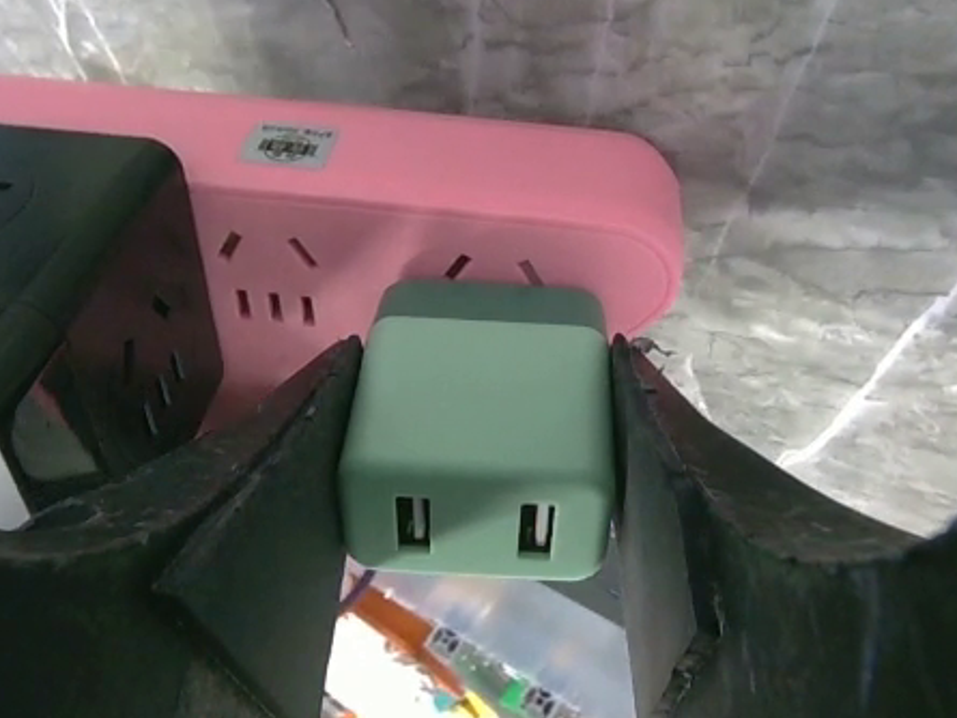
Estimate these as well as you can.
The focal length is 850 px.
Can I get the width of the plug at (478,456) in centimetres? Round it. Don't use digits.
four centimetres

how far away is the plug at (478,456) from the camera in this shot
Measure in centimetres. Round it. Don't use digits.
twelve centimetres

